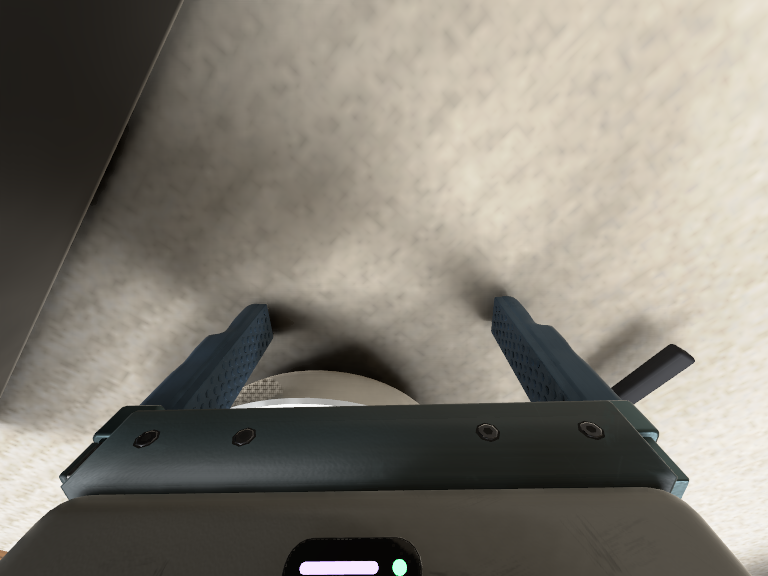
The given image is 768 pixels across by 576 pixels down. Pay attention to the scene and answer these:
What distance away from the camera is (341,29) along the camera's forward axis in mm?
107

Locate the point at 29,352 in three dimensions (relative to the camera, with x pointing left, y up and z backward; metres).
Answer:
(0.196, -0.036, -0.180)

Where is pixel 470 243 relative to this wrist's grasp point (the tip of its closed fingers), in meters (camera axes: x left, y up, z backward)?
(-0.041, 0.035, 0.017)

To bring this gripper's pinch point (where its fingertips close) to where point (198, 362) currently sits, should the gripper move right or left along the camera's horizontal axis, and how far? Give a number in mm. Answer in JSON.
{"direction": "left", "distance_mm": 64}

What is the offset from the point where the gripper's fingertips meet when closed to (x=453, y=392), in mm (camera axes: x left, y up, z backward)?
(-44, -48, -33)

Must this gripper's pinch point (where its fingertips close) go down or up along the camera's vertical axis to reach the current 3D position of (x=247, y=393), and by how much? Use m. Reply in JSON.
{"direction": "down", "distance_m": 0.033}

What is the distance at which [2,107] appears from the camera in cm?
7.0

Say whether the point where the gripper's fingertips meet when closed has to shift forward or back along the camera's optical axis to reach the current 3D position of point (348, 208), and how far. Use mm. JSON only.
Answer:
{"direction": "back", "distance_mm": 25}

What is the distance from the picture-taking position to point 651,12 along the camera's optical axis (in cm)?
10.5

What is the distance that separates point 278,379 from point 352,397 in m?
0.040

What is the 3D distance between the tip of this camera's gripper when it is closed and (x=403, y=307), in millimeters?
13

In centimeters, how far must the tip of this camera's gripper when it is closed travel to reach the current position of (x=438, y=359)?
4.5

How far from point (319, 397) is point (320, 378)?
0.058ft

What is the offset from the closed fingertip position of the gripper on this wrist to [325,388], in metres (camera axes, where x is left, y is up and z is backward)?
(0.024, -0.029, 0.021)

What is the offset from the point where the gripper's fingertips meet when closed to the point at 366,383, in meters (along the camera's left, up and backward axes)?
(0.007, -0.031, 0.008)

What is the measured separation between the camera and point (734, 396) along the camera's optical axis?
198 mm

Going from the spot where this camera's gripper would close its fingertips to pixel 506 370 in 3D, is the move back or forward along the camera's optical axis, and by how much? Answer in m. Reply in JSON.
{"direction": "forward", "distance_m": 0.024}

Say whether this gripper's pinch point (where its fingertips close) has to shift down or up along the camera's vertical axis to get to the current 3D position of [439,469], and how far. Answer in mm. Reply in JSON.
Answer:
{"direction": "down", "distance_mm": 18}

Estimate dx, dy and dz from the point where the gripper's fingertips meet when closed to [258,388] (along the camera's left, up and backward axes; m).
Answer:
(0.056, -0.031, 0.015)

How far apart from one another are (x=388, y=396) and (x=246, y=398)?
6.3 cm
